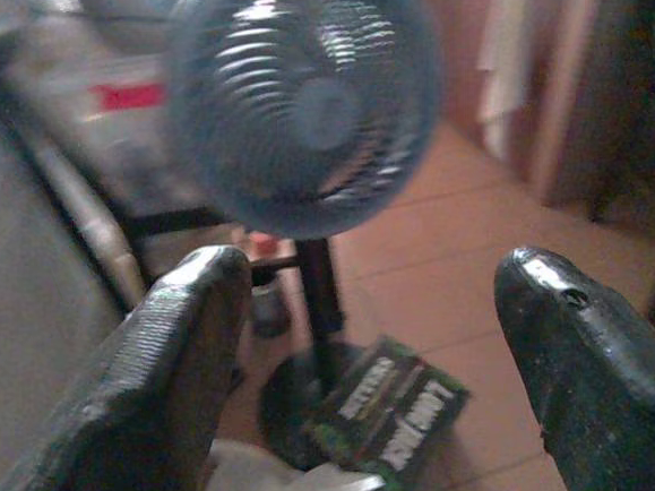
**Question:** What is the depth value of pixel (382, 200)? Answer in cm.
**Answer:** Approx. 45.4 centimetres.

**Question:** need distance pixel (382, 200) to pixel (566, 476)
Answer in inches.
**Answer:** Approx. 15.4 inches.

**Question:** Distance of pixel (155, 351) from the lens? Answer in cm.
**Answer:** Approx. 6.3 centimetres.

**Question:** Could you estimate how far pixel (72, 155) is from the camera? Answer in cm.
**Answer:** Approx. 69.3 centimetres.

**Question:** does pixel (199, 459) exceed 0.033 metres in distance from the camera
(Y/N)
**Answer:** Y.

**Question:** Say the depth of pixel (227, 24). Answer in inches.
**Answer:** Approx. 13.2 inches.

